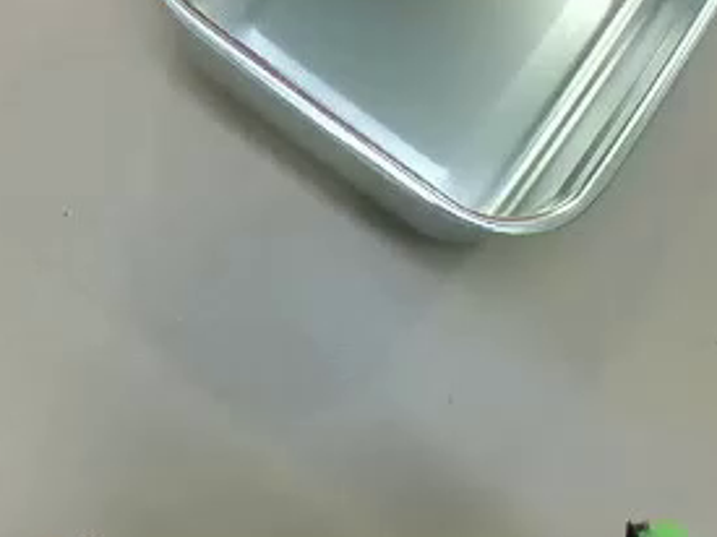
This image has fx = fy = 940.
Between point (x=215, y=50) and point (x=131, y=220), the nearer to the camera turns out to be point (x=215, y=50).
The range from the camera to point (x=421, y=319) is 10.2 inches.
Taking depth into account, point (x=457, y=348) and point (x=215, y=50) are 4.2 inches apart.
